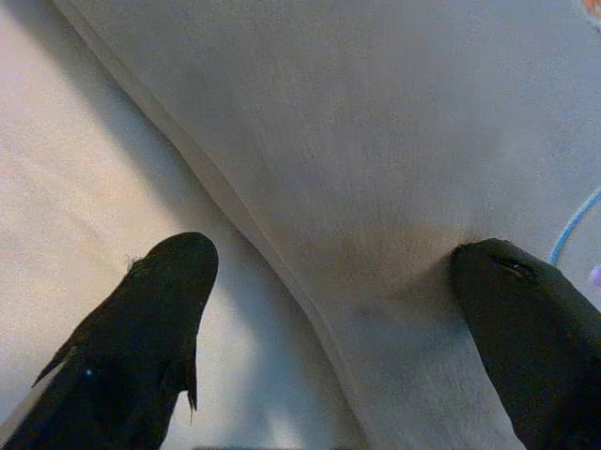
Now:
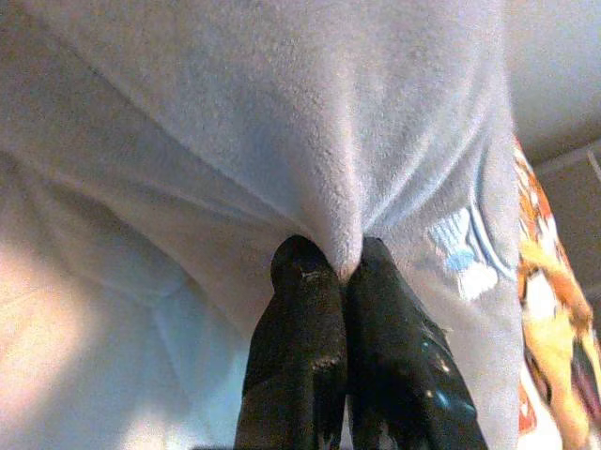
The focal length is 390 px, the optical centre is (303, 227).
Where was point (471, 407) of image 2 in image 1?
on the gripper
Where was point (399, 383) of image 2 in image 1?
on the gripper
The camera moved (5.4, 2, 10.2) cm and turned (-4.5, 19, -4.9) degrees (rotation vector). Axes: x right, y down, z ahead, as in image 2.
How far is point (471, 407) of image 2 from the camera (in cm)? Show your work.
In image 1: it moves with the camera, so can't triangulate
Estimated depth ≈ 5.9 cm
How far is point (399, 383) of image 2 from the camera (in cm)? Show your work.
In image 1: it moves with the camera, so can't triangulate
Estimated depth ≈ 6.0 cm
